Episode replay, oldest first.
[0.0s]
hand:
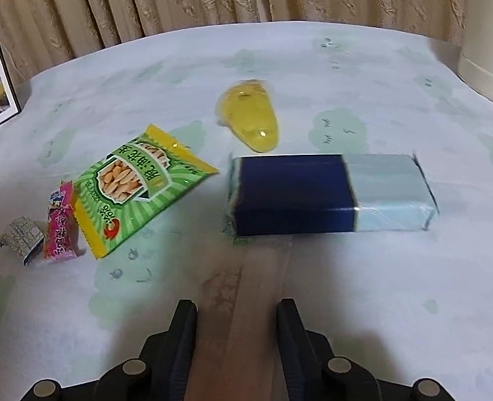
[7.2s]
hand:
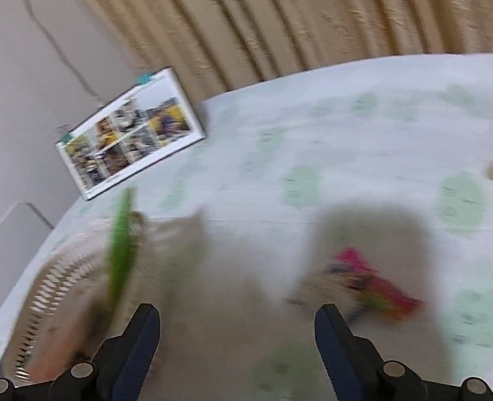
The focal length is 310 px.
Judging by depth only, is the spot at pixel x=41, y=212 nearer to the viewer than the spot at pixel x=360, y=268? Nope
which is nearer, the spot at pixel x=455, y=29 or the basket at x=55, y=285 That's the basket at x=55, y=285.
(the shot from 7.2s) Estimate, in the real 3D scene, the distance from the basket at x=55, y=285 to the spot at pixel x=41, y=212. 81.8 centimetres or so.
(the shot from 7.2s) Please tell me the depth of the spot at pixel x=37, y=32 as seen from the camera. Estimated at 83.6 centimetres.
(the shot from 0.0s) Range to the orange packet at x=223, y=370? 10.9 centimetres, roughly.
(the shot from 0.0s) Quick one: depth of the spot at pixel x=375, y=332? About 11.3 centimetres from the camera.
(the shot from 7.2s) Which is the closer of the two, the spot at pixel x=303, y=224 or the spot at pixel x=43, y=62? The closer one is the spot at pixel x=303, y=224.
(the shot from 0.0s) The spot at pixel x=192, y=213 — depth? Around 17.7 centimetres.
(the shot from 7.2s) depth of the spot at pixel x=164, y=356 Roughly 21.1 centimetres from the viewpoint.
